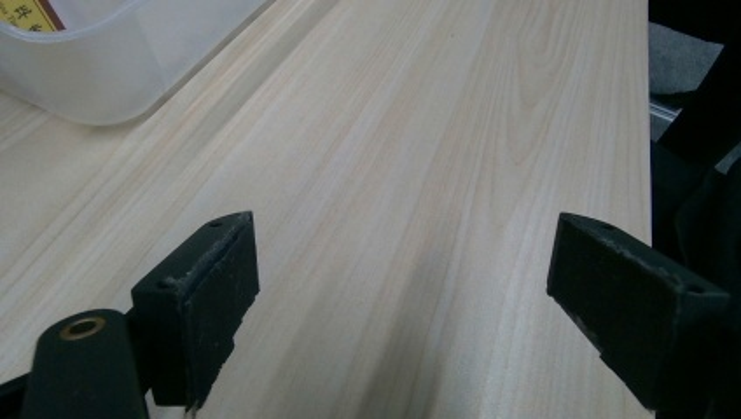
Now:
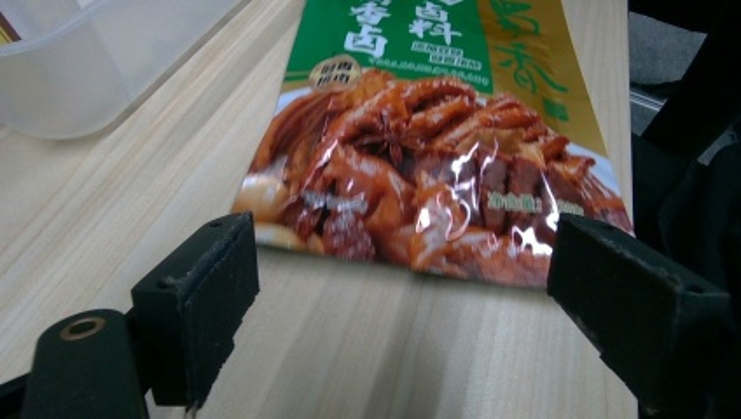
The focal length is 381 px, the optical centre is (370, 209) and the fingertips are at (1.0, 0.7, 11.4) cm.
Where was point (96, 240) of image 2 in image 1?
[131, 222]
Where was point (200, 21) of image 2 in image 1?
[229, 16]
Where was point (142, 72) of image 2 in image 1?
[176, 63]
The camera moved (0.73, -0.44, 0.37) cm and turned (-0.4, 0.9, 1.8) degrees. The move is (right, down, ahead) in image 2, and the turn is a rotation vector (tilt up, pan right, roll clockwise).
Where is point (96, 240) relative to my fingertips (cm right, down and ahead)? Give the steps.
Match in image 1: (131, 222)
Lens distortion: small
Corrected for the turn = (131, 222) rotated by (0.4, -0.9, -1.8) degrees = (123, 227)
Disparity in x = 123 - 96 = 27 px
Pixels from centre = 123 - 370 = -247 px
Depth = (focal length * move right - pixels from centre * move ahead) / disparity = (381 * 0.73 - (-247) * 0.37) / 27 = (278.13 - (-91.39)) / 27 = 369.52 / 27 = 13.7 cm
Right of the camera = (x - centre x) * depth / focal length = (96 - 370) * 13.7 / 381 = -9.9 cm
Down from the camera = (y - centre y) * depth / focal length = (240 - 209) * 13.7 / 381 = 1.1 cm
Offset = (right, down, depth) - fingertips = (-9.9, 1.1, 13.7) - (1.0, 0.7, 11.4) = (-10.9, 0.4, 2.3) cm
If I closed now, would that point be between the fingertips? no
